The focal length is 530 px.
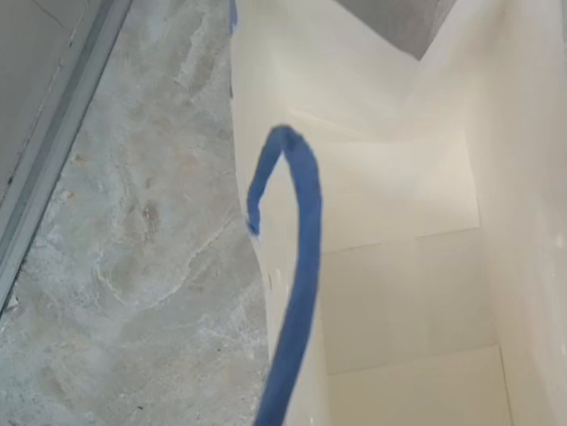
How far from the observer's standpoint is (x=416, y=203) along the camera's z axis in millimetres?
432

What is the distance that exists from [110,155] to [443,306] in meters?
0.291

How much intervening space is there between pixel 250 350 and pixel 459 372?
0.168 metres

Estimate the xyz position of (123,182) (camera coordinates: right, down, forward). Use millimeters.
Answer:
(-118, -23, 484)

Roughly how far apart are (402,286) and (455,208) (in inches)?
2.95

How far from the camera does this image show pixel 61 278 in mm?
482

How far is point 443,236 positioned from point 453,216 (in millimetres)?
18

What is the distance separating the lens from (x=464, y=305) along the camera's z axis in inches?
16.54

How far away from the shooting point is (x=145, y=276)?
0.472 m

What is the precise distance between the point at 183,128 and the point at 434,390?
286mm

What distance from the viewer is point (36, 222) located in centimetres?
49.3

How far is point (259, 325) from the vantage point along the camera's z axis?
454 mm

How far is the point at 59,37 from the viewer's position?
0.532m

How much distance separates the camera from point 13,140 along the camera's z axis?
1.725ft

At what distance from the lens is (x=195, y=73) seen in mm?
486

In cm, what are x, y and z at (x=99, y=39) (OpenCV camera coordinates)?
(-14.3, -13.7, 51.3)

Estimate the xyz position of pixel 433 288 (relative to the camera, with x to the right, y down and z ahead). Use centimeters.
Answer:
(12.3, 5.9, 42.5)

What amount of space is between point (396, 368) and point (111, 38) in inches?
13.64
